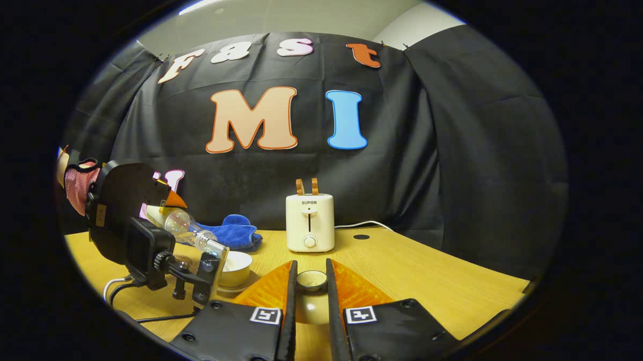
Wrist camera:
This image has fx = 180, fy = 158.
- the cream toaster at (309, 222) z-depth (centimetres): 41.6
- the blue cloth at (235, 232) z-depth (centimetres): 44.0
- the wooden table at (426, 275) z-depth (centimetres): 23.6
